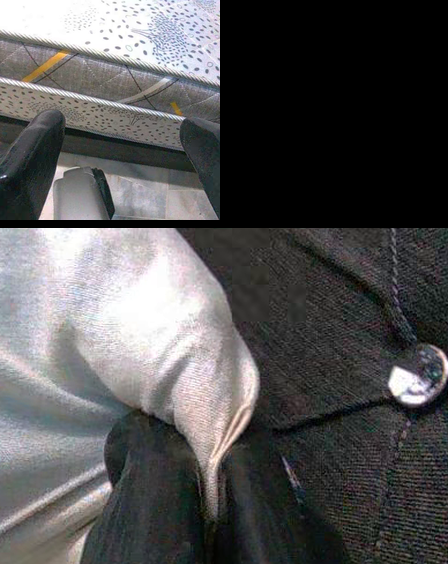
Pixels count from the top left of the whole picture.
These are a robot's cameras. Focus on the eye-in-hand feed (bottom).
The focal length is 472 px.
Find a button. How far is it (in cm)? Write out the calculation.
Position in the image: (417, 374)
Opposite edges: (402, 357), (438, 394)
Apparent span = sqrt((438 - 402)^2 + (394 - 357)^2) = 52 px
Real span: about 1.3 cm
Depth = focal length * real span / apparent span = 472 * 1.3 / 52 = 11.8 cm
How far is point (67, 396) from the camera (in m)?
0.093
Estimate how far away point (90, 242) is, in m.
0.088
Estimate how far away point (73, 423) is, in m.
0.096
